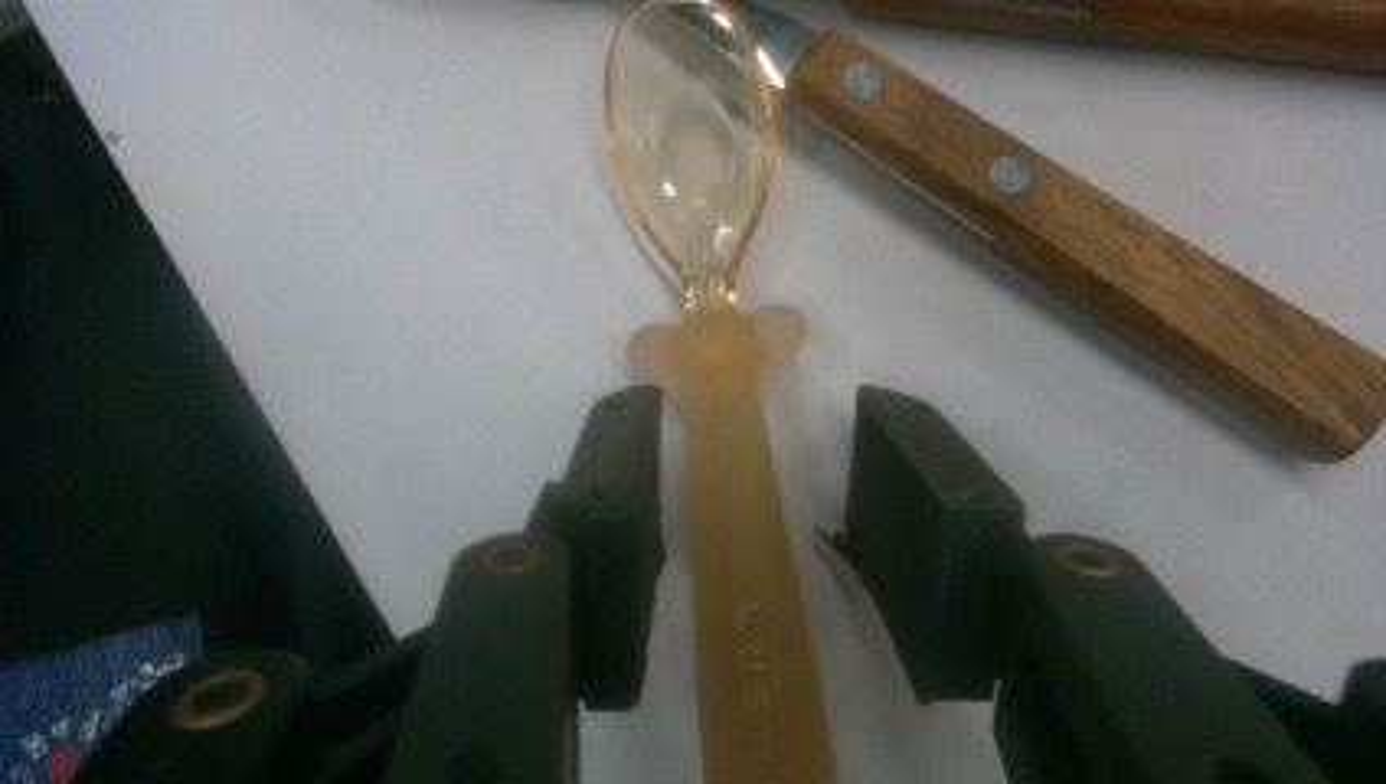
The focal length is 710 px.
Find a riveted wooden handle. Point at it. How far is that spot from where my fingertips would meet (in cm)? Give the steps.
Where the fingertips would meet: pixel (747, 446), depth ≈ 11.2 cm
Riveted wooden handle: pixel (1083, 230), depth ≈ 10.4 cm
Forward = object depth − fingertip depth = 10.4 − 11.2 = -0.8 cm
Right of the fingertips ≈ 4.9 cm
Down from the fingertips ≈ -3.2 cm
Total distance = √(forward² + right² + down²) = √((-0.8)² + 4.9² + (-3.2)²) = 5.9 cm
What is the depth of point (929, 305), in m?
0.117
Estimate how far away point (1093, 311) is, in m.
0.109
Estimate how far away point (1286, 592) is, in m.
0.104
